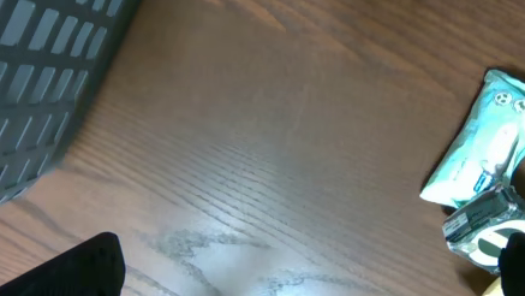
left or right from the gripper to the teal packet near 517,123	Right
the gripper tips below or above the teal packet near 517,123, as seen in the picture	Below
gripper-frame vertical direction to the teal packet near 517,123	Down
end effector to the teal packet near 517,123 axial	20.7 cm
